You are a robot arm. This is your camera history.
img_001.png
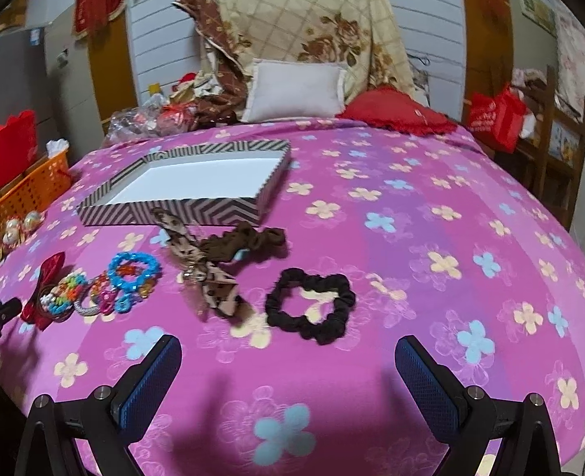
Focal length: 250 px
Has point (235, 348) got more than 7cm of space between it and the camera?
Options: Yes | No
Yes
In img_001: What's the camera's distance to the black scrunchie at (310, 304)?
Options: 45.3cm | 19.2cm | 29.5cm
19.2cm
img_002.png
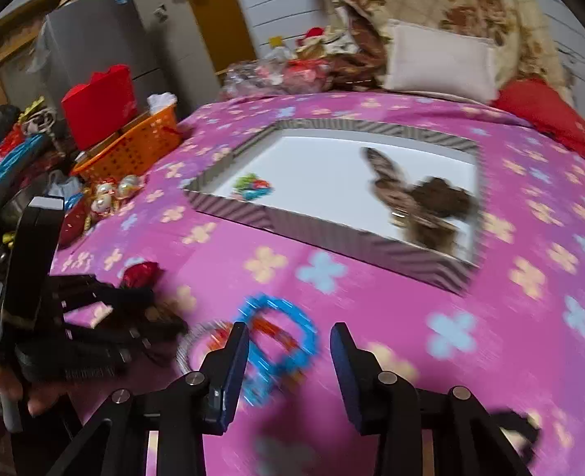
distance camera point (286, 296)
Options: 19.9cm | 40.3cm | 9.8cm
19.9cm
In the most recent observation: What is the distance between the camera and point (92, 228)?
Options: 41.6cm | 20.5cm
41.6cm
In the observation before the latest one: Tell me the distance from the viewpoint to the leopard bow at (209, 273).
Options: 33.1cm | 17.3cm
17.3cm
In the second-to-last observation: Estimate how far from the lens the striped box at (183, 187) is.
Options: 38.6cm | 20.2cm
38.6cm
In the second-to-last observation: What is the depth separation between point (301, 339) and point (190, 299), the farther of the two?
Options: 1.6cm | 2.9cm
2.9cm
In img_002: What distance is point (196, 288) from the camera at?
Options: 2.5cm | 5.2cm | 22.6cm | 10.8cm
22.6cm
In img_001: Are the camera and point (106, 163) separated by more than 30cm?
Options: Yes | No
Yes
